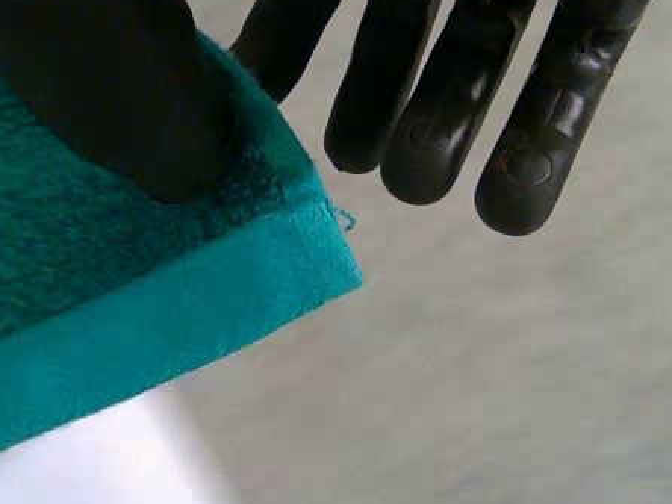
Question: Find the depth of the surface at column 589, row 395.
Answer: ~56.7 centimetres.

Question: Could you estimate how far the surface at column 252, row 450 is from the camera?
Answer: ~62.1 centimetres.

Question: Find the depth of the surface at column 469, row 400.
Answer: ~58.3 centimetres.

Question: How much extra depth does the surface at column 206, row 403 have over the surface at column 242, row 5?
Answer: ~8.1 centimetres.

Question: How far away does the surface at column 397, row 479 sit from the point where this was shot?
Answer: ~61.1 centimetres.

